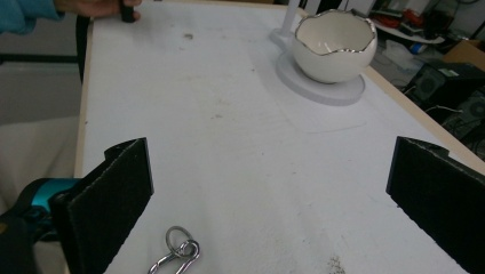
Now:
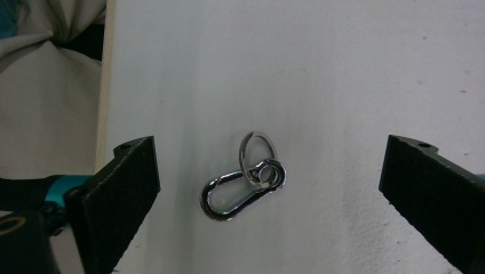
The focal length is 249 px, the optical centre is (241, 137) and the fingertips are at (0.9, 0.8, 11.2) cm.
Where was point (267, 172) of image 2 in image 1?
[188, 250]
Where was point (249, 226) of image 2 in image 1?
out of view
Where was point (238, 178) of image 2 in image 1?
[170, 259]
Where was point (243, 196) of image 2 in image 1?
[176, 270]
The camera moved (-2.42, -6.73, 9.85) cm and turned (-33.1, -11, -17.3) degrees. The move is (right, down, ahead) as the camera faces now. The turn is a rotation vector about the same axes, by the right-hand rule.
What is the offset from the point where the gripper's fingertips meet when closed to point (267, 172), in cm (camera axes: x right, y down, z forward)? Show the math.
In image 1: (188, 250)
Lens distortion: small
Without the rotation = (188, 250) rotated by (33.1, 11, 17.3) degrees = (232, 88)
Disparity in y = 88 - 172 = -84 px
Pixels from centre = 88 - 137 = -49 px
Depth = (focal length * move down - pixels from centre * move ahead) / disparity = (249 * (-6.73) - (-49) * 9.85) / (-84) = (-1675.77 - (-482.65)) / (-84) = -1193.12 / (-84) = 14.2 cm
Right of the camera = (x - centre x) * depth / focal length = (267 - 241) * 14.2 / 249 = 1.5 cm
Down from the camera = (y - centre y) * depth / focal length = (172 - 137) * 14.2 / 249 = 2.0 cm
From the fingertips = (right, down, depth) - fingertips = (1.5, 2.0, 14.2) - (0.9, 0.8, 11.2) = (0.6, 1.2, 3.0) cm
Between the fingers? no
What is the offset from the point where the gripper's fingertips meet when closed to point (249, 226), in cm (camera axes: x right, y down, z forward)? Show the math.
In image 1: out of view, so can't triangulate
Depth by eye: about 13.8 cm
Right of the camera = (x - centre x) * depth / focal length = (249 - 241) * 13.8 / 249 = 0.4 cm
Down from the camera = (y - centre y) * depth / focal length = (226 - 137) * 13.8 / 249 = 4.9 cm
From the fingertips = (right, down, depth) - fingertips = (0.4, 4.9, 13.8) - (0.9, 0.8, 11.2) = (-0.5, 4.1, 2.6) cm
Between the fingers? no
